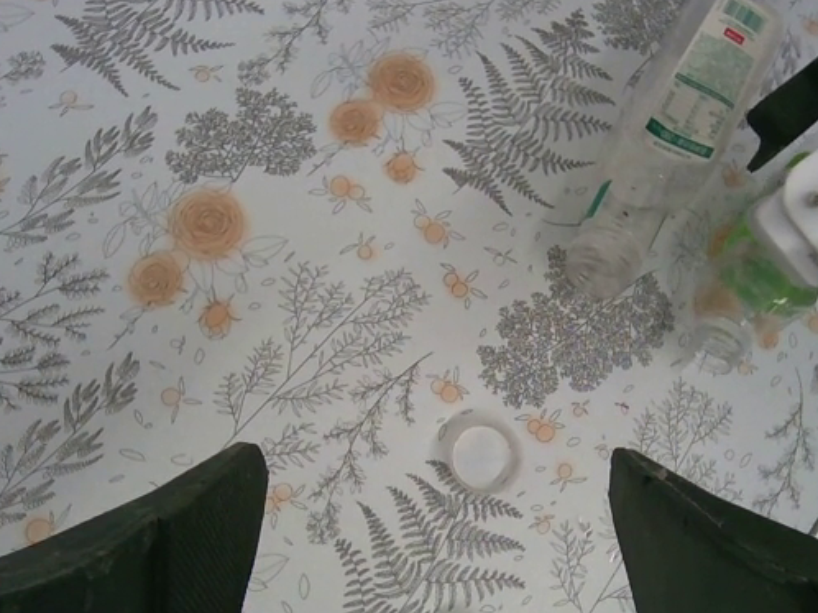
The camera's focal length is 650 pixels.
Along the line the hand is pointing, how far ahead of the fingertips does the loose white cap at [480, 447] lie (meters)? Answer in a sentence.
I'd say 0.122 metres.

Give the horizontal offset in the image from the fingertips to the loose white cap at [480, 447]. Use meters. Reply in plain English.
For the loose white cap at [480, 447]: 0.026 metres to the right.

